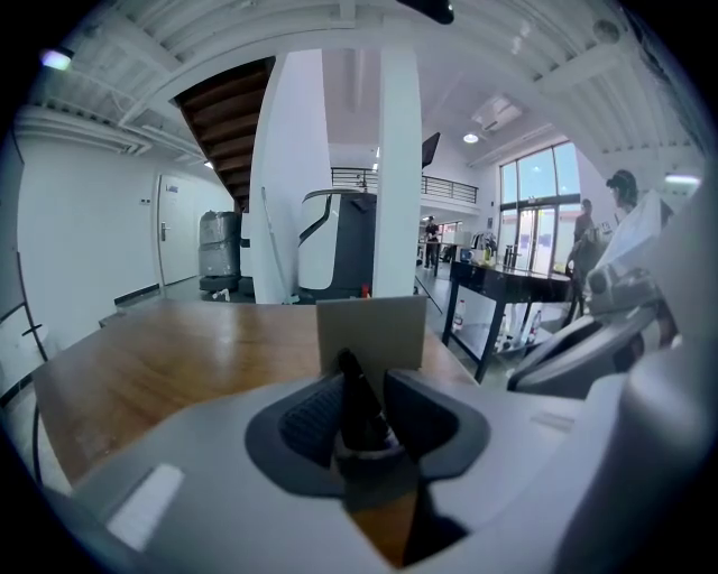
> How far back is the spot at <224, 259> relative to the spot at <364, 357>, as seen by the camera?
170.5 cm.
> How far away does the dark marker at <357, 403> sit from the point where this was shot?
9.4 cm.
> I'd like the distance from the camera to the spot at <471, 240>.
632.5 cm.
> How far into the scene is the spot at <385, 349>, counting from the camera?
11.8 cm.
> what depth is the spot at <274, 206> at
112.4 cm.
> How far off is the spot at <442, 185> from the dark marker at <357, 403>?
777.5 cm.
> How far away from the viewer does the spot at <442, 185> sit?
582.0 cm.
